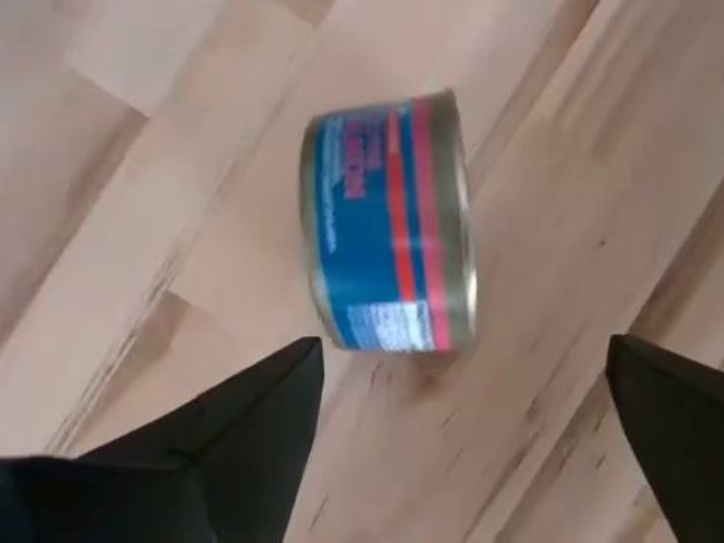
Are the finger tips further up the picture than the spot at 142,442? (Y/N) Y
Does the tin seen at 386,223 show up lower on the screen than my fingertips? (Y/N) N
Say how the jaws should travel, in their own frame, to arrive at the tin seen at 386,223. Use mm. Left: 20mm, up: 23mm and forward: 24mm
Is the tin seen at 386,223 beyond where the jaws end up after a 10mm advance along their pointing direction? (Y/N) Y
